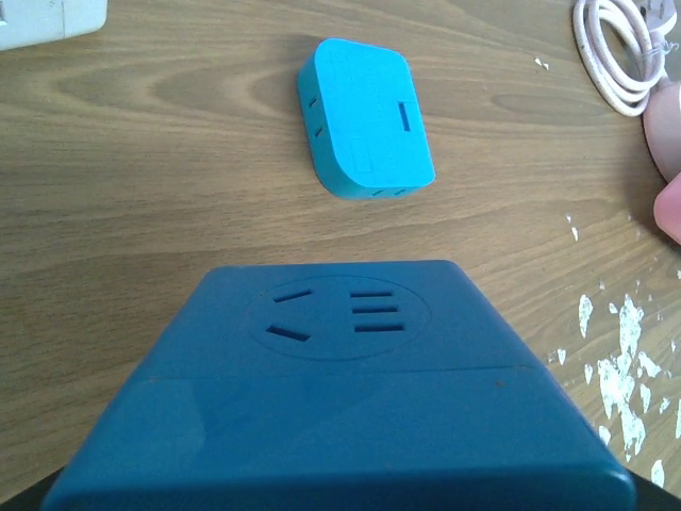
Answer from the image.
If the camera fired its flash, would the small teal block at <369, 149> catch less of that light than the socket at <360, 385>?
yes
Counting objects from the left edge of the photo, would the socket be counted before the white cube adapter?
no
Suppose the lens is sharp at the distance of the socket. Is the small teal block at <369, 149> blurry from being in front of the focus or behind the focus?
behind the focus
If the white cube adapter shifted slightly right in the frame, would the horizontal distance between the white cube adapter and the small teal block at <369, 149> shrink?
yes
